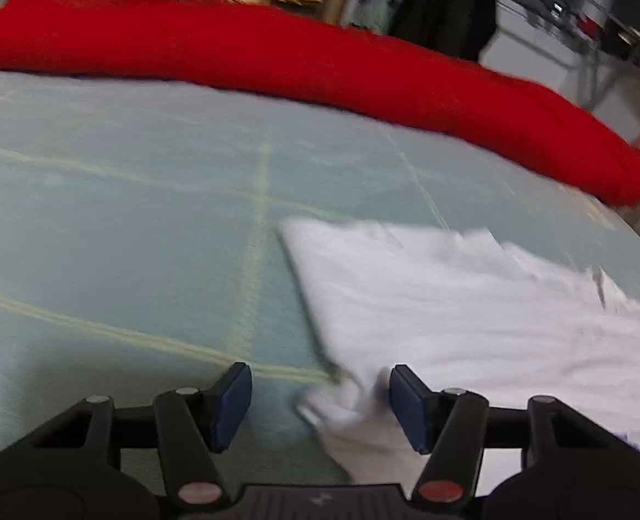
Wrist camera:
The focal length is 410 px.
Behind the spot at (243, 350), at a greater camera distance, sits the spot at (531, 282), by 10.4 centimetres.
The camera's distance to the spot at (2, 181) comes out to 21.8 centimetres.
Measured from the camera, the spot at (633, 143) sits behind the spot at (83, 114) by 124.6 centimetres.
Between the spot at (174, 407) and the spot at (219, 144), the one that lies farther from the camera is the spot at (219, 144).
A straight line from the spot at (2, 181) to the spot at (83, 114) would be 15.4 centimetres long.
